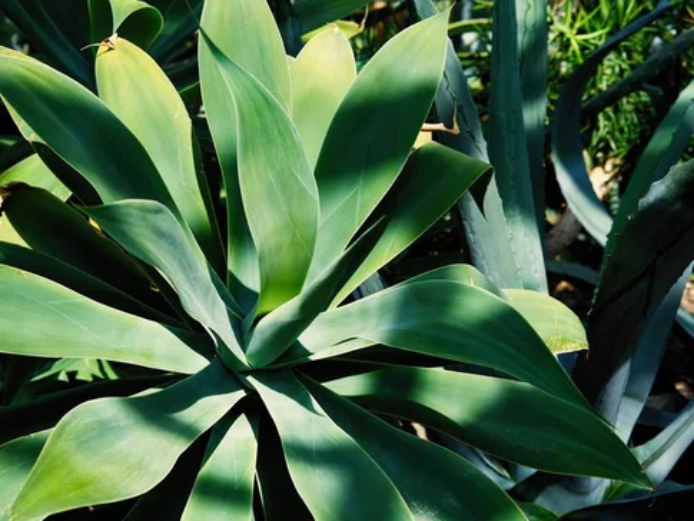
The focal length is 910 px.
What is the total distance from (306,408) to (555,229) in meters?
1.45

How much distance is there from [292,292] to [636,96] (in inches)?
65.9

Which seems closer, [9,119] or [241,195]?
[241,195]

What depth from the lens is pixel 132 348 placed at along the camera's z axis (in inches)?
40.6

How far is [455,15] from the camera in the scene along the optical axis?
300 cm

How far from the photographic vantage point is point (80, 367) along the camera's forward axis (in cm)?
169

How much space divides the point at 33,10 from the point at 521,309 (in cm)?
109

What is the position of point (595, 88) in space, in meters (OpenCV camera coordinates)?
(0.68, -0.47, 2.46)

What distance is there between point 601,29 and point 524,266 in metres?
1.30

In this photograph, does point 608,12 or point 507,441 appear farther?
point 608,12

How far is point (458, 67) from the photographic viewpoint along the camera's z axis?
138 centimetres

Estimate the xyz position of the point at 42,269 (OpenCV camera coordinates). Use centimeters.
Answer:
(-38, 1, 114)

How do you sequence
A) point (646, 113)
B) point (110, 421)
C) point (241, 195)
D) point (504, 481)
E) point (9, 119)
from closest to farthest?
point (110, 421)
point (241, 195)
point (504, 481)
point (9, 119)
point (646, 113)

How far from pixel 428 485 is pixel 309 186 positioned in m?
0.36

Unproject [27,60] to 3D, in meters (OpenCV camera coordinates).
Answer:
(-0.38, -0.24, 1.09)

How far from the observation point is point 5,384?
158cm

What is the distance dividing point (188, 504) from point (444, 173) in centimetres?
52

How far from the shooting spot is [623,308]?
46.0 inches

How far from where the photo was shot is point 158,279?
3.73ft

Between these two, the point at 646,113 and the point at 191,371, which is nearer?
the point at 191,371

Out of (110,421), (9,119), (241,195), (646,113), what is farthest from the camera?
(646,113)

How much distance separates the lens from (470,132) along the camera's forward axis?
1.34 m

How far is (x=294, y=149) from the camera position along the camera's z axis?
1.02 m
